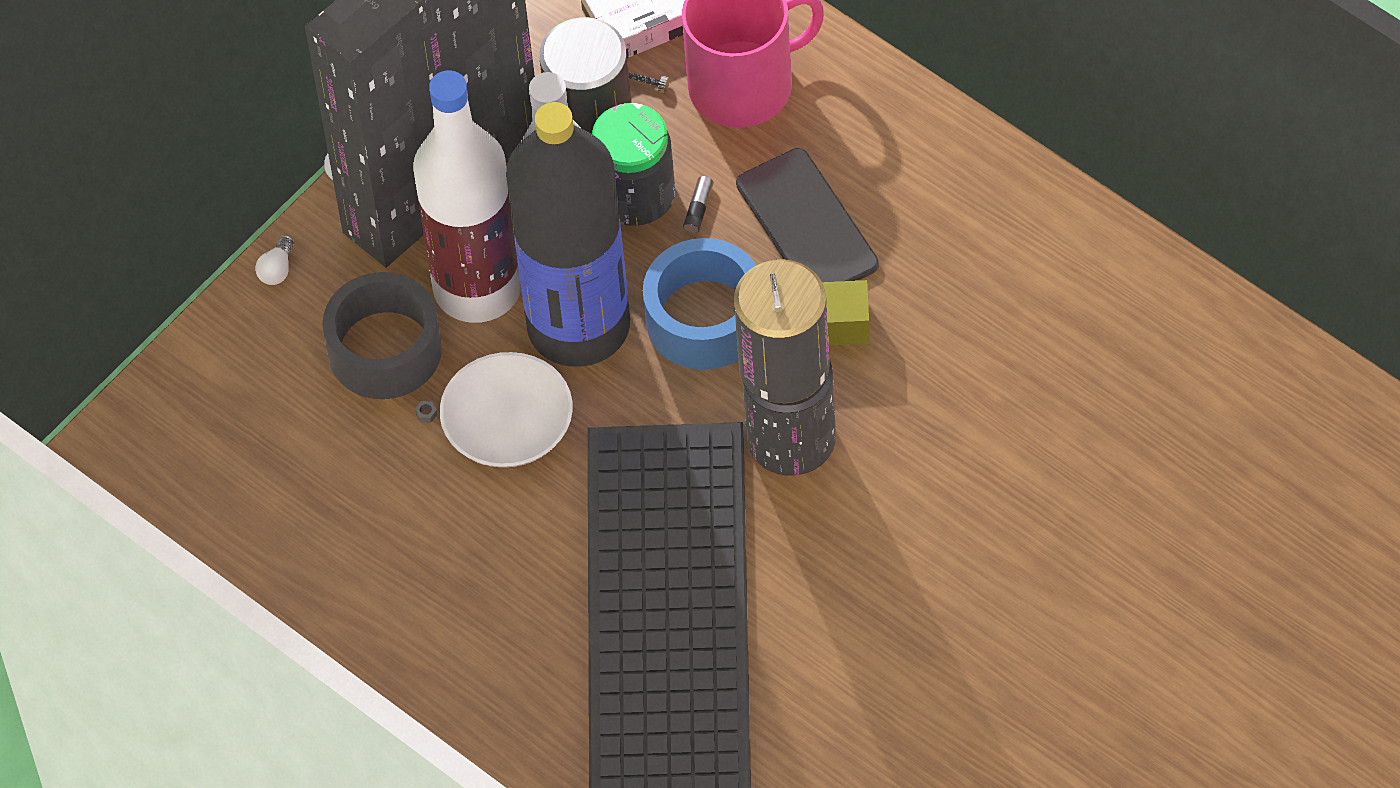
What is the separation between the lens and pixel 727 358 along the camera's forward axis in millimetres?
4884

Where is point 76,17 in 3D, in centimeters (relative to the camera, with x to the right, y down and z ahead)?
(-55.6, -33.6, 519.0)

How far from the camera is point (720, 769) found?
4.68 metres

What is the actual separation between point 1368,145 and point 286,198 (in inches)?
47.53

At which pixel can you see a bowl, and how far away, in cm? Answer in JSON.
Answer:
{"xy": [506, 409], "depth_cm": 487.7}

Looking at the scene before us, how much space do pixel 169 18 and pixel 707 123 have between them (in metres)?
0.59

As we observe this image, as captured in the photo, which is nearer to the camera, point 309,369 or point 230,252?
point 309,369

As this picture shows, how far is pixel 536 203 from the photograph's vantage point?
469.9 centimetres

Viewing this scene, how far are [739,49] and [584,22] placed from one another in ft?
0.56

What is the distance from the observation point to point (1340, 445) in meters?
4.83

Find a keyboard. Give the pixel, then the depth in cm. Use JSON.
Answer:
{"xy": [667, 607], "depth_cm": 476.0}

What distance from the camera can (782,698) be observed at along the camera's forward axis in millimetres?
4728

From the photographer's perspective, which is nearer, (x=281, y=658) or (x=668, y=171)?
(x=281, y=658)

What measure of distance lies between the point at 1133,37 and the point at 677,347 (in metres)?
0.57

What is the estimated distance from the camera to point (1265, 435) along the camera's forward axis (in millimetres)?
4834

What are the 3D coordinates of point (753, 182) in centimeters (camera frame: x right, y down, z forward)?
(4.6, -18.1, 497.7)

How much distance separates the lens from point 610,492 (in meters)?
4.82

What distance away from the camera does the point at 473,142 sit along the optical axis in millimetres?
4743
